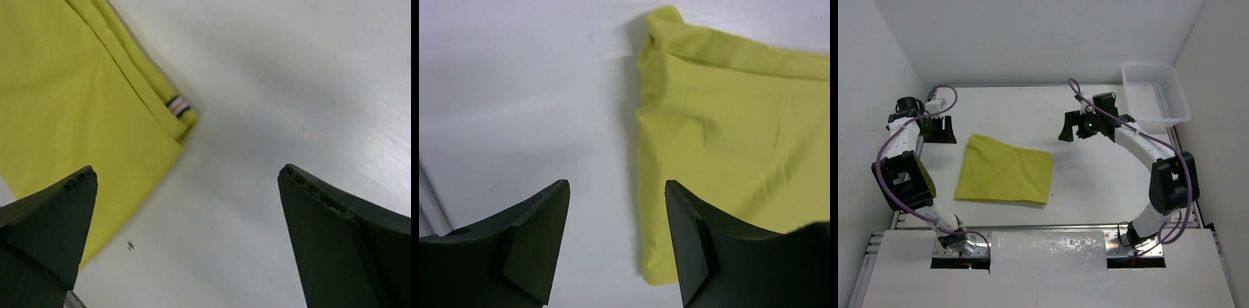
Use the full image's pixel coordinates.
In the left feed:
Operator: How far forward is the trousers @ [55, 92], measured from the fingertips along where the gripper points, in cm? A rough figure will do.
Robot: 19 cm
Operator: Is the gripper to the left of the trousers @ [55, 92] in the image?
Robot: nope
